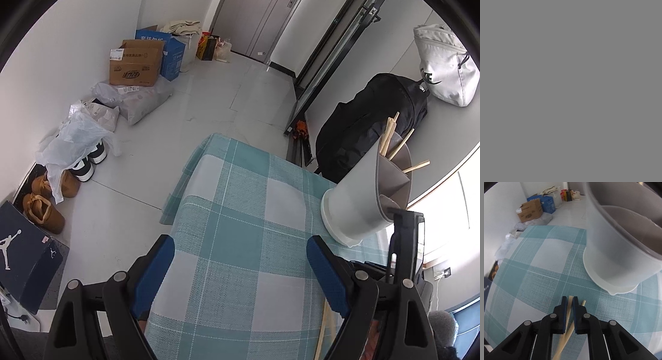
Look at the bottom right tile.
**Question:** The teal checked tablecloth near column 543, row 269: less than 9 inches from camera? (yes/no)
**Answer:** yes

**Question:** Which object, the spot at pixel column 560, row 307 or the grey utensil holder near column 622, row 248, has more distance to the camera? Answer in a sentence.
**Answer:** Given the spot at pixel column 560, row 307 and the grey utensil holder near column 622, row 248, the farther one from the lens is the spot at pixel column 560, row 307.

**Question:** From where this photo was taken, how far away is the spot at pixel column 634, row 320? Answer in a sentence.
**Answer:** The range from the camera to the spot at pixel column 634, row 320 is 3.8 inches.

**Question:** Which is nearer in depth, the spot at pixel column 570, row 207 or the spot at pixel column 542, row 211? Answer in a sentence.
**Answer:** Between the spot at pixel column 570, row 207 and the spot at pixel column 542, row 211, the one more in the foreground is the spot at pixel column 542, row 211.

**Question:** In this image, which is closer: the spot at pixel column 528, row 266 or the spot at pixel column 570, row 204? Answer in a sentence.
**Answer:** Of the spot at pixel column 528, row 266 and the spot at pixel column 570, row 204, the shallower in depth is the spot at pixel column 528, row 266.

